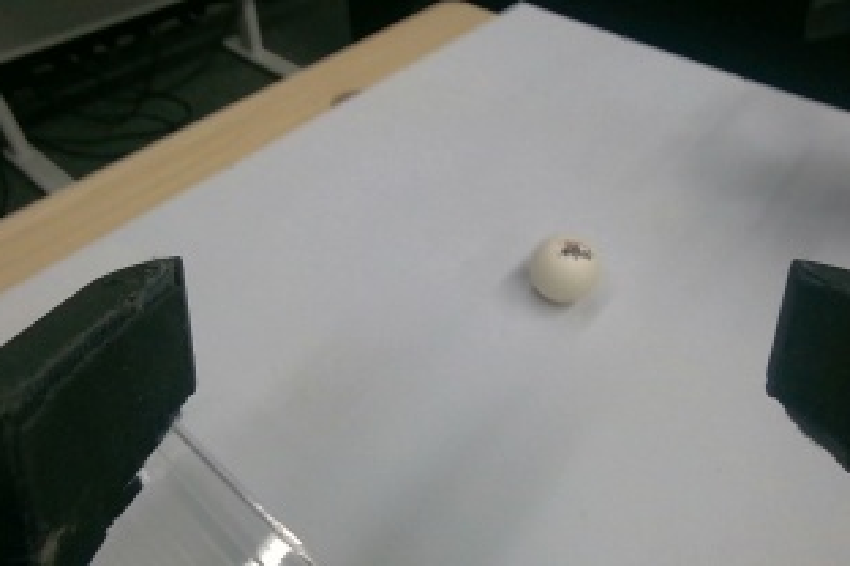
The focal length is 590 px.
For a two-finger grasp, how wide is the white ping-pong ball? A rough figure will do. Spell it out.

thirty-seven millimetres

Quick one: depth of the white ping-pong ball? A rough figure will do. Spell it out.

three hundred thirty-four millimetres

